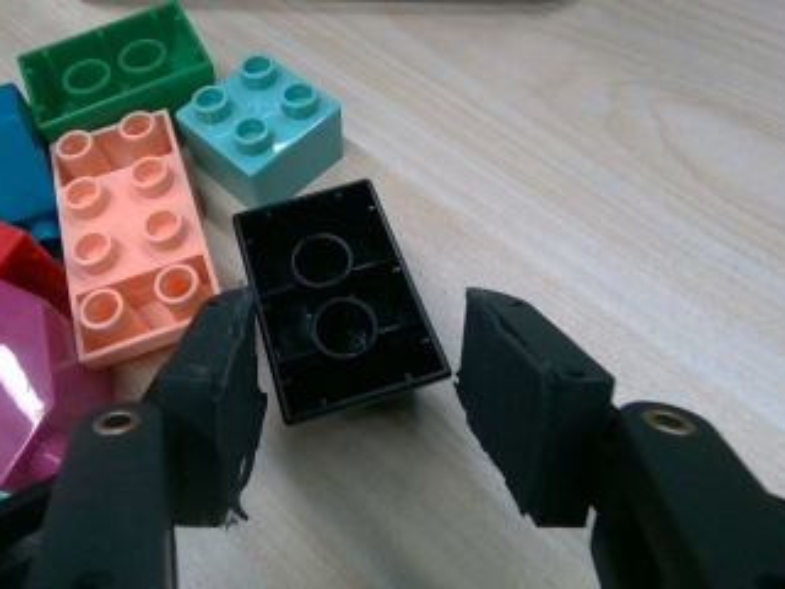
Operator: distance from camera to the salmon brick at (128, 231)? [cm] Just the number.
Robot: 12.2
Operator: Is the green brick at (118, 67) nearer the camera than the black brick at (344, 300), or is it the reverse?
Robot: black brick
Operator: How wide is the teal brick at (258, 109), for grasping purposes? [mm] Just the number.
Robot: 37
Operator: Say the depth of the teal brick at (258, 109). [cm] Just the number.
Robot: 13.9
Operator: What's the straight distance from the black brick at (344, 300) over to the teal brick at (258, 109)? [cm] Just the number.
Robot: 7.0
